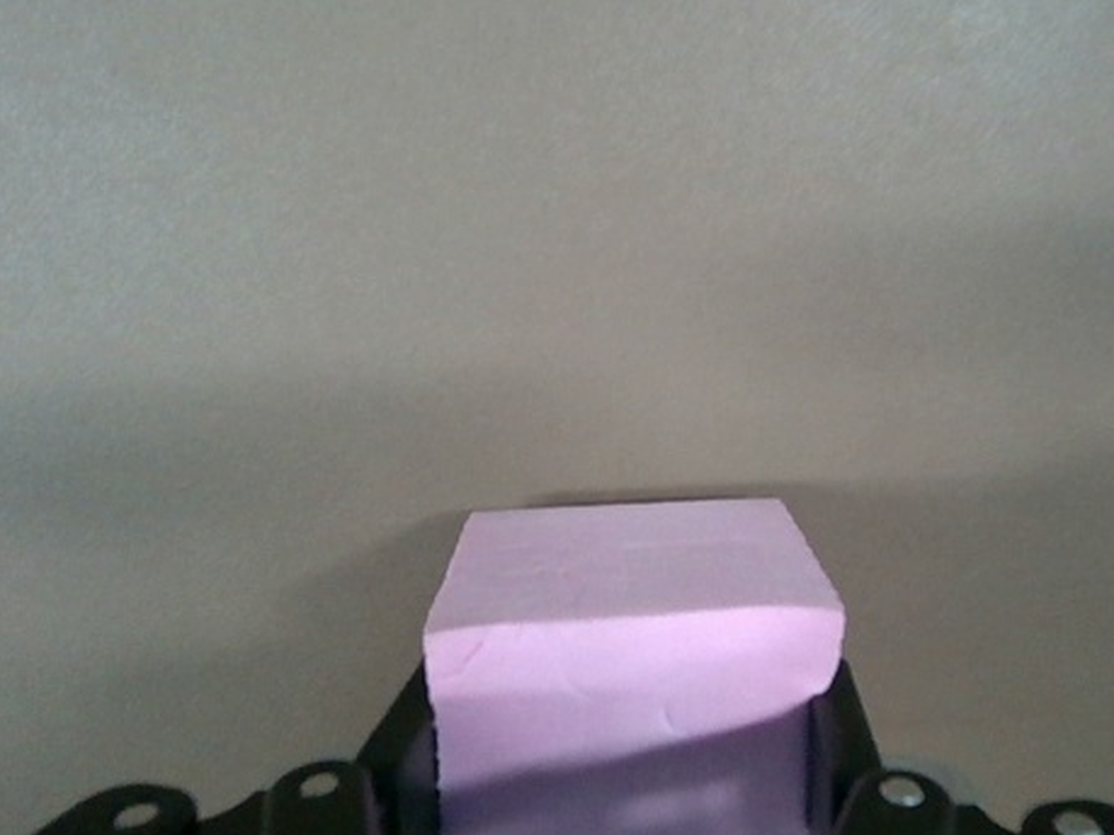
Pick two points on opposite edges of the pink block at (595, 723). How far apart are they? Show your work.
True span: about 5.4 cm
Edges: (438, 723), (804, 723)
Apparent span = 804 - 438 = 366 px
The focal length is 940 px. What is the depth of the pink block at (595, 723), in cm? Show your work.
Distance = focal length * true span / apparent span = 940 * 5.4 / 366 = 13.9 cm
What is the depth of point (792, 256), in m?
0.199
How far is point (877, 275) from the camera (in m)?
0.201
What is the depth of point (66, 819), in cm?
10.5
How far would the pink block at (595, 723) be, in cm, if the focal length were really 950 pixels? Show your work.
Distance = focal length * true span / apparent span = 950 * 5.4 / 366 = 14.0 cm
